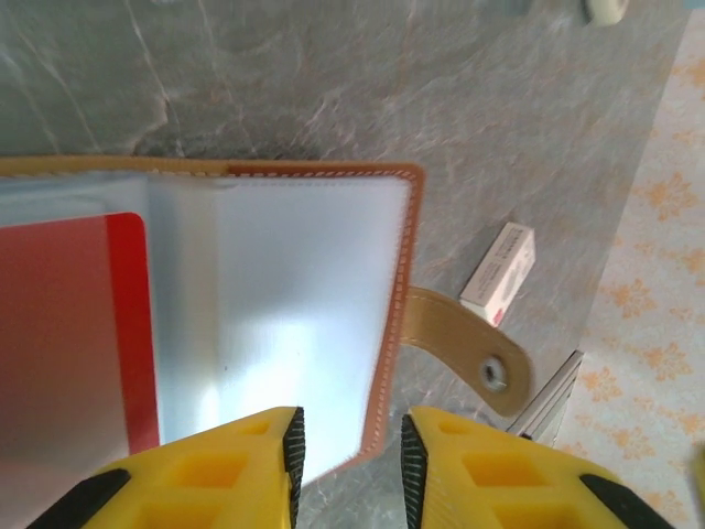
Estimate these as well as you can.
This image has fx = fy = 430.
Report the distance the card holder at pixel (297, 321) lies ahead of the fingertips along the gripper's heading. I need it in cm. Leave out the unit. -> 2.3
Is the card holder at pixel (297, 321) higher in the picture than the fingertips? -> yes
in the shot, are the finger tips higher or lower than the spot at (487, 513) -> higher
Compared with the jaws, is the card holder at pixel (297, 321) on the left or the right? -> left
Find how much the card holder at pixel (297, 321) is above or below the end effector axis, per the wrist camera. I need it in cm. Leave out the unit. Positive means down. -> -1.2
